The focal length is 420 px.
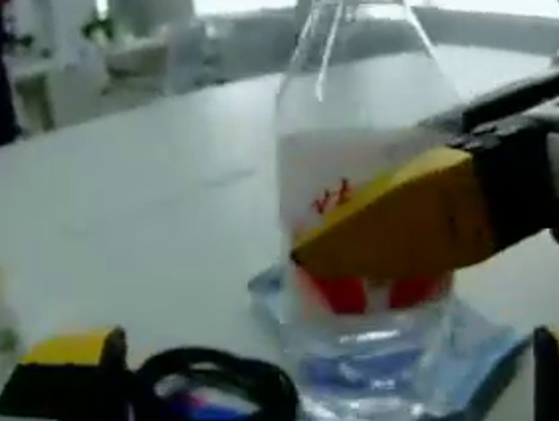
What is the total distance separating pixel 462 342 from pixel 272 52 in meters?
2.579

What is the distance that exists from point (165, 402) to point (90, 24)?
343.6 centimetres

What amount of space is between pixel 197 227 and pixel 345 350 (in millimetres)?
389

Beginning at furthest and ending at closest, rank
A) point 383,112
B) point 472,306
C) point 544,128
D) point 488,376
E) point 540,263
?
point 540,263 → point 472,306 → point 488,376 → point 383,112 → point 544,128

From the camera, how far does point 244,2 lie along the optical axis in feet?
12.040

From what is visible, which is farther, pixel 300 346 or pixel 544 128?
pixel 300 346

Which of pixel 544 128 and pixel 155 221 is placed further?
pixel 155 221

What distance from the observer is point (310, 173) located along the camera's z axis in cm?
10.7

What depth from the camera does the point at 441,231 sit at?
0.088m

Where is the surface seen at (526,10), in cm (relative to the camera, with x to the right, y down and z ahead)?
(136.0, -108.0, 185.2)

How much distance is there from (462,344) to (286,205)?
23.5 centimetres

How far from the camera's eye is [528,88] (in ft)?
0.416

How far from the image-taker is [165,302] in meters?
0.372

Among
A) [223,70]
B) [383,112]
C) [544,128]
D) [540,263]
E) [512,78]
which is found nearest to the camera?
[544,128]

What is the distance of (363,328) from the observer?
0.116 m

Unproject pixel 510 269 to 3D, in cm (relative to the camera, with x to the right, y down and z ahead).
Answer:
(21.6, 6.2, 35.6)

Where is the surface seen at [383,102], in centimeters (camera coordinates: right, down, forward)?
(2.6, -2.6, 9.9)

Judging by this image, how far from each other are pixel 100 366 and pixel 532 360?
0.292 meters

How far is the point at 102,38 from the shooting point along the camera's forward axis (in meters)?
2.950

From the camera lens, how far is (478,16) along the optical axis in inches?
82.21

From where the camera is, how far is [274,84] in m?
1.193

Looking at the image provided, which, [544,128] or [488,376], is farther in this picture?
[488,376]

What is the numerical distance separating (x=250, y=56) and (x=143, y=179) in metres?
2.190
